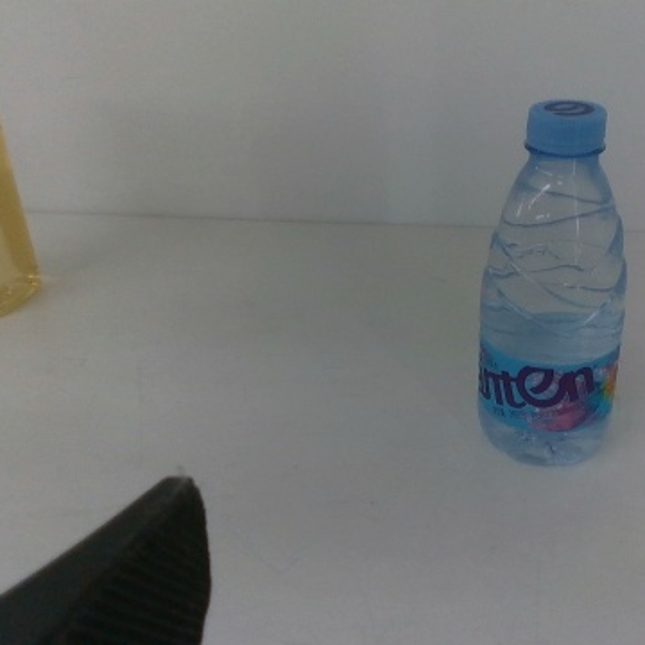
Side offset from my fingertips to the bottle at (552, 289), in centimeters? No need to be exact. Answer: Something like 5 cm to the right.
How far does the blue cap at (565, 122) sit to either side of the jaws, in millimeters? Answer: Roughly 53 mm to the right.
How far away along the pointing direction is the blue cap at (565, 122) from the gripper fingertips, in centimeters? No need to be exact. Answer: 22 cm or so.
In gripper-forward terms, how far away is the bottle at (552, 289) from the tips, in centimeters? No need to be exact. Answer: 23 cm along the approach axis.
